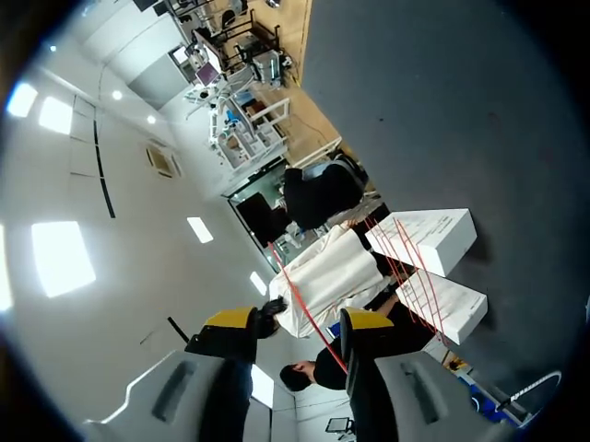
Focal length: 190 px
By my estimate, the spot at (194,126) is 3.99 metres from the camera.
From the spot at (200,243) to the spot at (446,311) it is 3.58 metres.
From the spot at (177,103) to the spot at (182,253) it is 4.36 metres.
From the lens, the spot at (177,103) is about 3.81 metres away.
The range from the camera to the spot at (217,122) is 2.14 metres.
The spot at (200,243) has a depth from the camera of 3.19 metres.
Looking at the spot at (143,242) and the spot at (446,311), what sits nearer the lens is the spot at (446,311).
The spot at (182,253) is at a depth of 2.47 metres.
